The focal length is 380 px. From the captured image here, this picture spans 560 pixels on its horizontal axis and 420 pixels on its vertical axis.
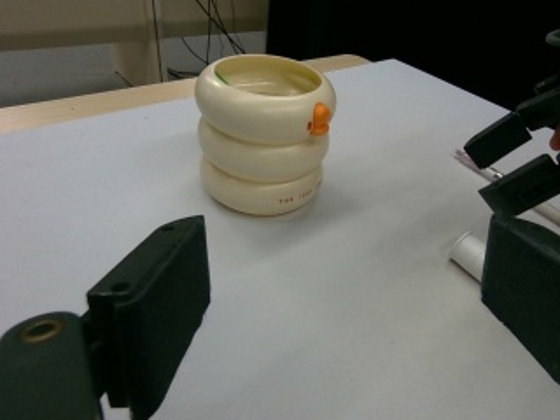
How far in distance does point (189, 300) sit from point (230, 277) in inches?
6.72

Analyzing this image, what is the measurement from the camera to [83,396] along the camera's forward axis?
0.051 meters

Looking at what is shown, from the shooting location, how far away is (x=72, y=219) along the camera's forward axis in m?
0.288

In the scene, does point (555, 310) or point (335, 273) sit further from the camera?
point (335, 273)

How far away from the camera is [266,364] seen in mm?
211

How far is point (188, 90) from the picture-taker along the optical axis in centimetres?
52.4

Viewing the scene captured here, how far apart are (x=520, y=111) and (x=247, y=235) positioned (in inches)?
8.32

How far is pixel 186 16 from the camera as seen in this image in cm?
175.7

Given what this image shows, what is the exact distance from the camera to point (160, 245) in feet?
0.277

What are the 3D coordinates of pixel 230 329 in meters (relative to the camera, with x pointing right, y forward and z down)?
(-0.029, 0.227, 0.071)

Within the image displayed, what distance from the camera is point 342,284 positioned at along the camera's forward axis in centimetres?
25.9

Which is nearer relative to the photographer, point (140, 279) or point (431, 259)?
point (140, 279)

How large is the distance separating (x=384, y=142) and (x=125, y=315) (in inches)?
15.43

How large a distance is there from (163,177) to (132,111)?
0.435 ft

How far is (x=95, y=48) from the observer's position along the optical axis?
7.979ft

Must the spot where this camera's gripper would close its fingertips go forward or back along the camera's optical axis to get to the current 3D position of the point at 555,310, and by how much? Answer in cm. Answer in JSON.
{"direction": "back", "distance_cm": 4.3}

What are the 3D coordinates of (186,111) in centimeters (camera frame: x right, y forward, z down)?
(-10.3, 43.4, -11.0)

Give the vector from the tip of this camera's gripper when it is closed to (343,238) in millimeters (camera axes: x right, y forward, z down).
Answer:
(30, 182, 15)

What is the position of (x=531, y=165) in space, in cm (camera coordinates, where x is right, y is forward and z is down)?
(13.6, 19.2, -2.4)

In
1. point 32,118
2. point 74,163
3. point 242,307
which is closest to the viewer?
point 242,307

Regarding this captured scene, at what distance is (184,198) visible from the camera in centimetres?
31.6

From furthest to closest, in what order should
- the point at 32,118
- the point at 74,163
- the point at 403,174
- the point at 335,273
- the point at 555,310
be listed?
the point at 32,118 > the point at 403,174 > the point at 74,163 > the point at 335,273 > the point at 555,310

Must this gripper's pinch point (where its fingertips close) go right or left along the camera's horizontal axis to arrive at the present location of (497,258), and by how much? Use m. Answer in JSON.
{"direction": "right", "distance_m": 0.031}

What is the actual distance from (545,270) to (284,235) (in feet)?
0.744

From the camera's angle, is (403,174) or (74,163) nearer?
(74,163)

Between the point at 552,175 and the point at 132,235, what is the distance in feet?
0.877

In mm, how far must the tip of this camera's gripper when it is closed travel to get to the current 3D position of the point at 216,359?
136
